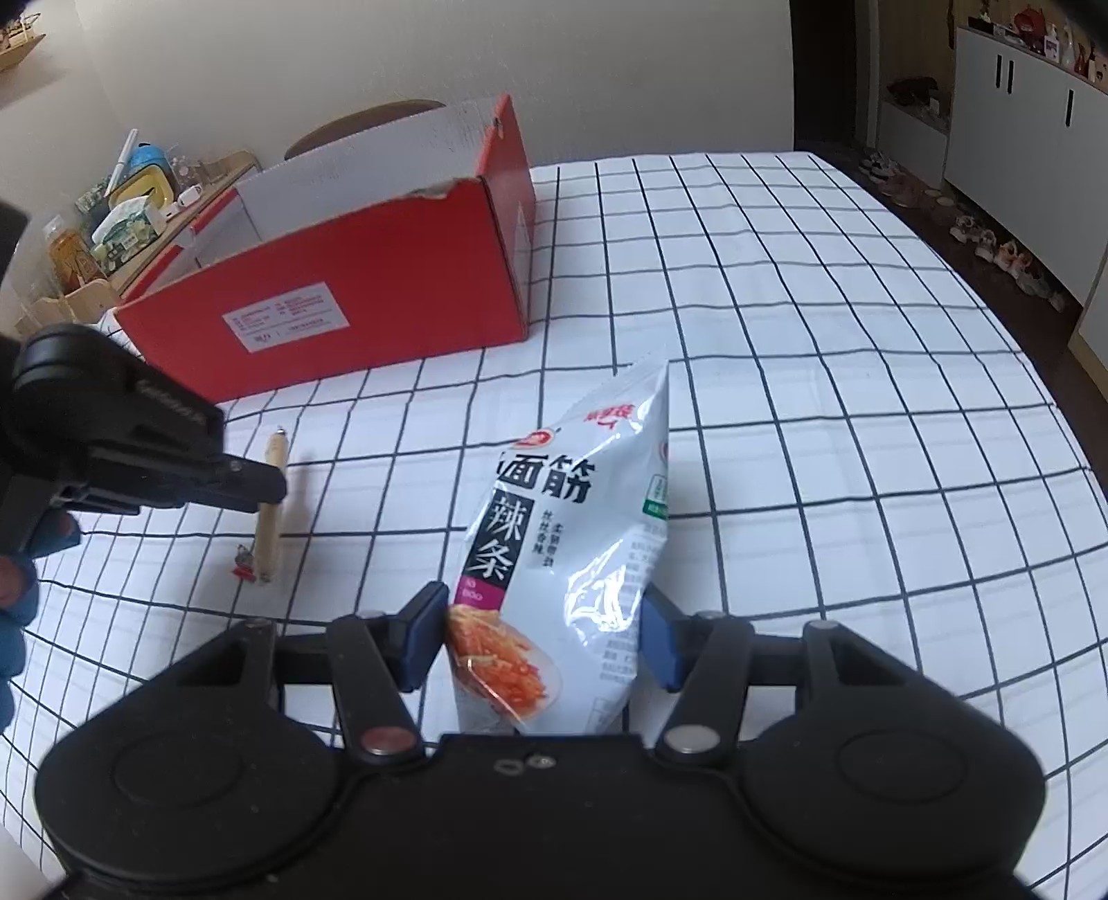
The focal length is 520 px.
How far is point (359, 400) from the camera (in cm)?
29.2
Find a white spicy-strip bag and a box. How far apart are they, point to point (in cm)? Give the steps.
White spicy-strip bag: pixel (567, 536), depth ≈ 13.5 cm
Box: pixel (386, 245), depth ≈ 23.4 cm
Difference in the image plane ≈ 15.6 cm
Depth difference = 23.4 - 13.5 = 9.9 cm
Distance = √(difference in the image plane² + depth difference²) = √(15.6² + 9.9²) = 18.5 cm
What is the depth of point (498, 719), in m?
0.117
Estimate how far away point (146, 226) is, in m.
0.674
